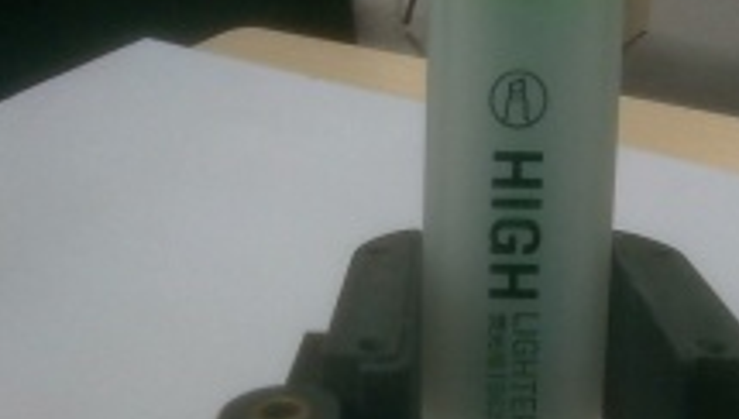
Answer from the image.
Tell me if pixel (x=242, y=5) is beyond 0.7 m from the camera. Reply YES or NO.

YES

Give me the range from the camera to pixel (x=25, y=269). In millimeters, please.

385 mm

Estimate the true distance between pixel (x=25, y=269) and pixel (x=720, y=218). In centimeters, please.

33.5 cm

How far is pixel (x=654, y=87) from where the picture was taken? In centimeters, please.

191.0 cm

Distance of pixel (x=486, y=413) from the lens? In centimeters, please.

8.8 cm

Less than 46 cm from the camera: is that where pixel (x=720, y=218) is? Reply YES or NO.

YES

